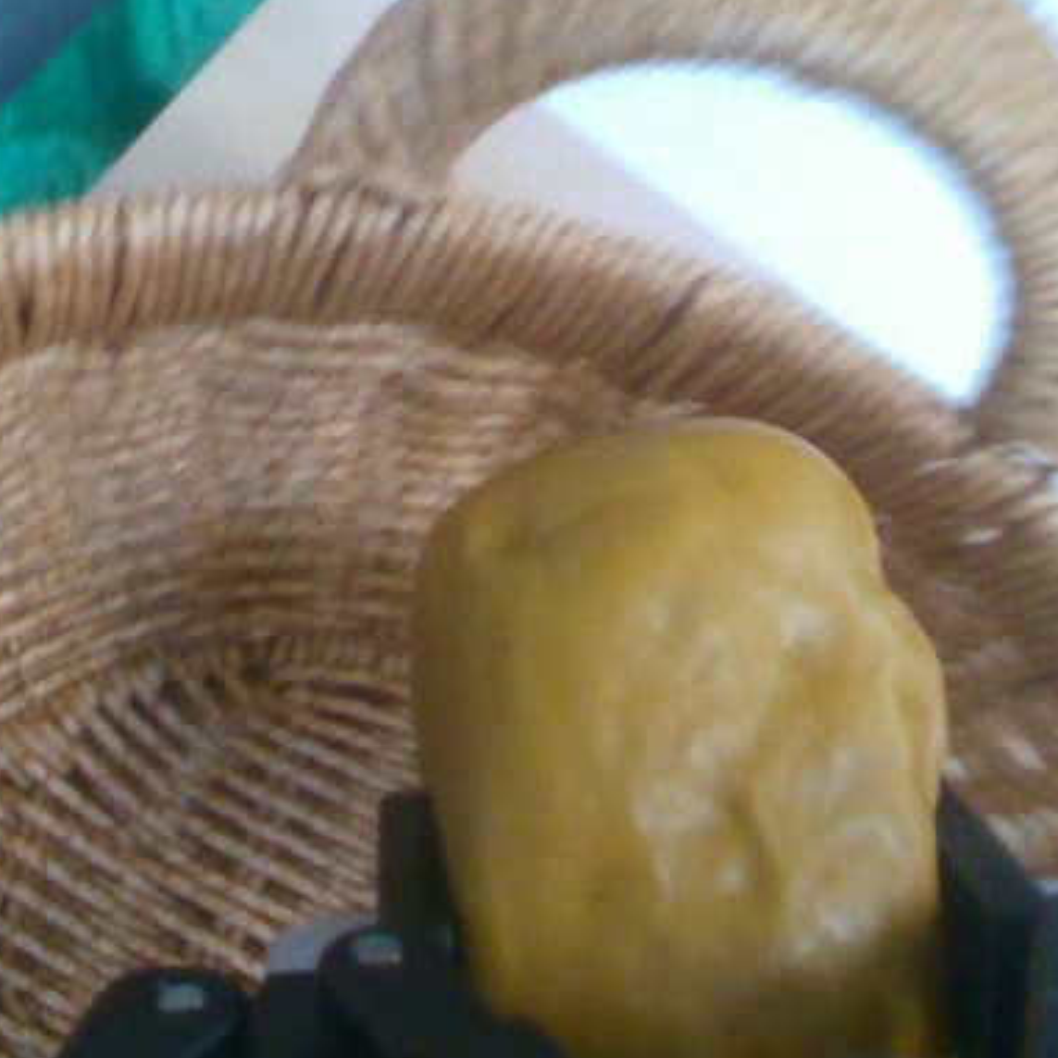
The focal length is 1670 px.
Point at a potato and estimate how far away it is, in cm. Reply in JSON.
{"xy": [684, 756], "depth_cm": 14.6}
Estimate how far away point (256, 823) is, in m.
0.264
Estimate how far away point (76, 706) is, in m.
0.261
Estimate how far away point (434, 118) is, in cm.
20.8
